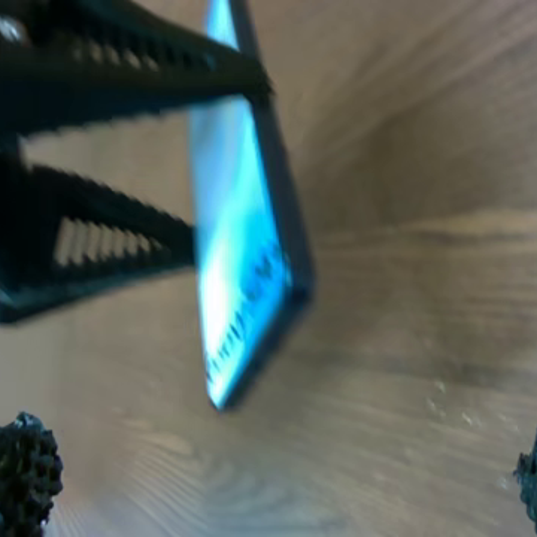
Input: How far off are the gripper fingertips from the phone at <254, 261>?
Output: ~47 mm
